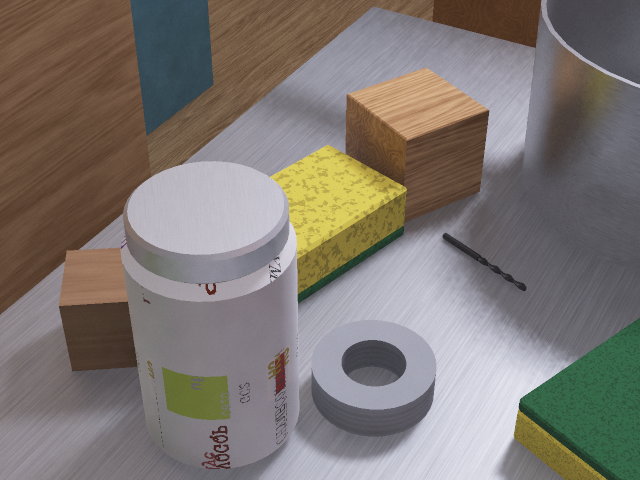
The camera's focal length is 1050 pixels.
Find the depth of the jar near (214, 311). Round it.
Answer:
It's 42cm away.
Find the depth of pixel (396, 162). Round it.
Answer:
It's 61cm away.
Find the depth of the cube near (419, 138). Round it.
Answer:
It's 60cm away.
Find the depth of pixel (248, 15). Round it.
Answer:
It's 259cm away.
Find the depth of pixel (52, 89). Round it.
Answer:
It's 96cm away.
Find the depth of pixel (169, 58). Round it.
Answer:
It's 214cm away.
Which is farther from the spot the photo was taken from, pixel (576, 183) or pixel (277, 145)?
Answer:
Pixel (277, 145), it's more distant.
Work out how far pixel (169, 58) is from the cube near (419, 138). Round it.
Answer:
About 161cm apart.
